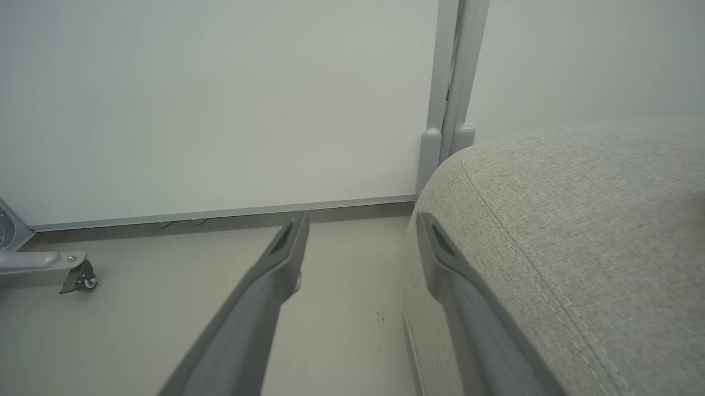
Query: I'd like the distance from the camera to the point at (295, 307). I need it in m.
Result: About 0.492 m.
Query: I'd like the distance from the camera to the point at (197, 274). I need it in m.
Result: About 0.564 m.
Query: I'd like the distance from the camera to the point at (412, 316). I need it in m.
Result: About 0.308 m.
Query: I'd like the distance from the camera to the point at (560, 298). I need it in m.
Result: About 0.139 m.
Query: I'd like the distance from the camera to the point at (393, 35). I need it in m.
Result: About 0.423 m.
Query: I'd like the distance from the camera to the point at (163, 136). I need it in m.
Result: About 0.494 m.
